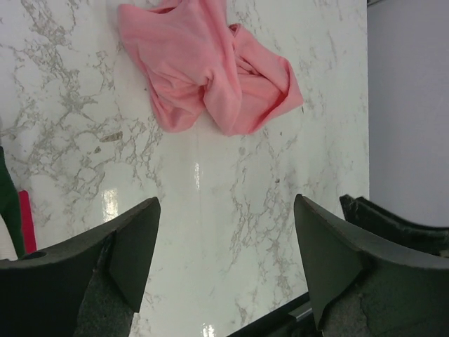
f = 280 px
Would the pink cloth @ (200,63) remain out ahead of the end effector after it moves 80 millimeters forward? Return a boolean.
true
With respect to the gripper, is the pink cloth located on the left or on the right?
left
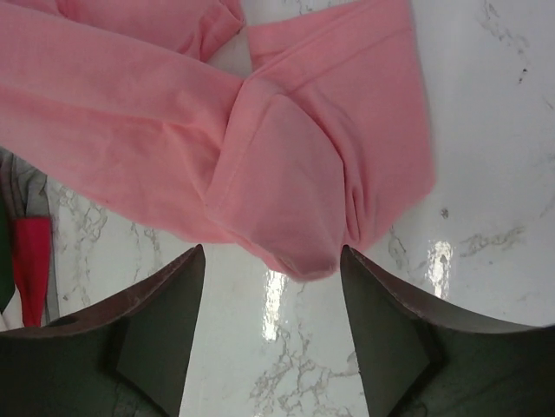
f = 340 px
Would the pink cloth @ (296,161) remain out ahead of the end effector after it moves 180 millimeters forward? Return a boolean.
false
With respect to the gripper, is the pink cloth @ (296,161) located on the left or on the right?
right
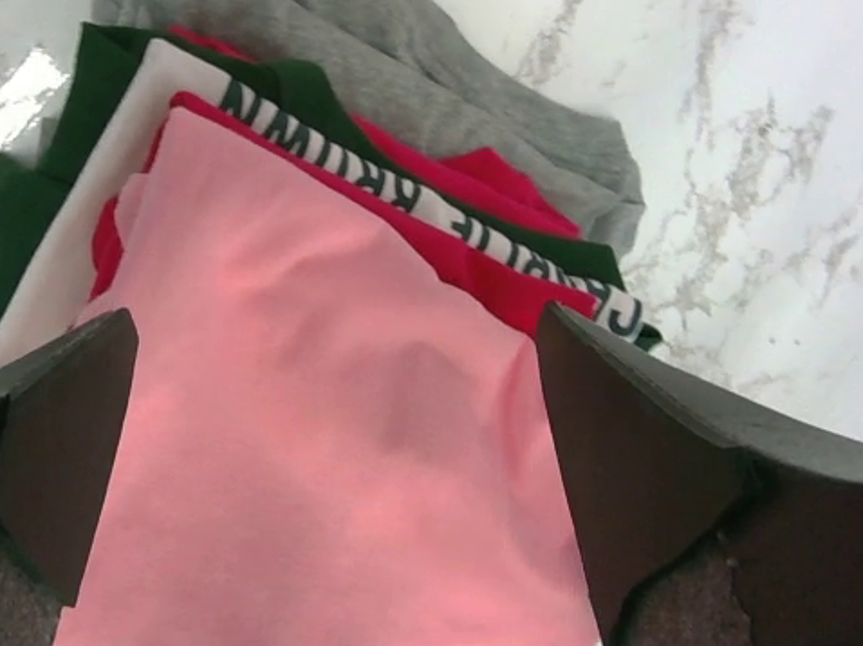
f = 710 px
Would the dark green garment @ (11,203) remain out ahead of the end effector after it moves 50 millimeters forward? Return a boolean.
true
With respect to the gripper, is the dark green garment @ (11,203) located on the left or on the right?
left
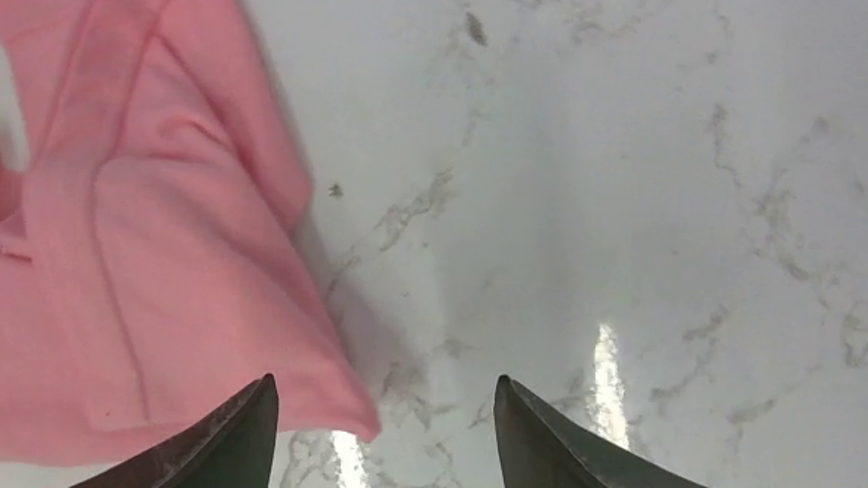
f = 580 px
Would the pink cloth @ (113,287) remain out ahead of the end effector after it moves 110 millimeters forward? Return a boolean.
false
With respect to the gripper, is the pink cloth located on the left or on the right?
left
